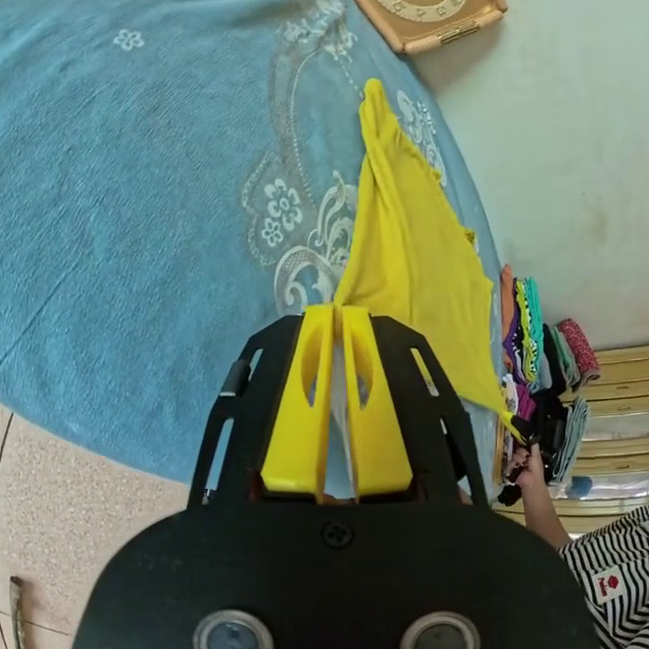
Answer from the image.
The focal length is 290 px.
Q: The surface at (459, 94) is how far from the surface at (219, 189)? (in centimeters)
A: Around 117.4 cm.
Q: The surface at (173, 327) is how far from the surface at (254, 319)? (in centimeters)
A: Around 6.9 cm.
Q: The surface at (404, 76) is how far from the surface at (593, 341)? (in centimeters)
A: Around 254.3 cm.
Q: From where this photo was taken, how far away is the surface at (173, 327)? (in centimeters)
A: 17.7 cm or so.
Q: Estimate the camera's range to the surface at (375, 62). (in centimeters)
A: Roughly 51.4 cm.
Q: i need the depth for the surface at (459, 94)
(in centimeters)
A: Depth: 82.4 cm.
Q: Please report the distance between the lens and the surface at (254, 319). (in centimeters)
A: The depth is 23.0 cm.
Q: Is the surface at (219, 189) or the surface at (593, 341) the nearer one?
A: The surface at (219, 189), it seems.
